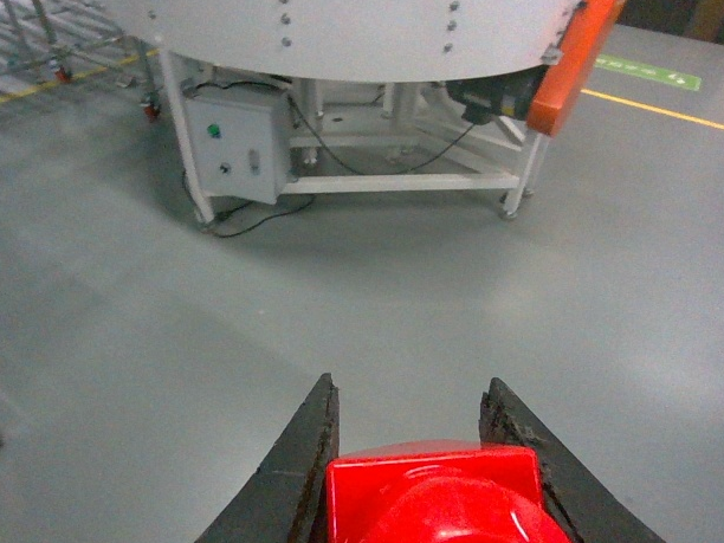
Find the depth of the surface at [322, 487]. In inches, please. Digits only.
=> 2.6
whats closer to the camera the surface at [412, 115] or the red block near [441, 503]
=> red block near [441, 503]
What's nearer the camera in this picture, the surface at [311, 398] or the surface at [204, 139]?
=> surface at [311, 398]
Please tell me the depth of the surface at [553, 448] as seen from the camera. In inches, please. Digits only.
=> 2.9
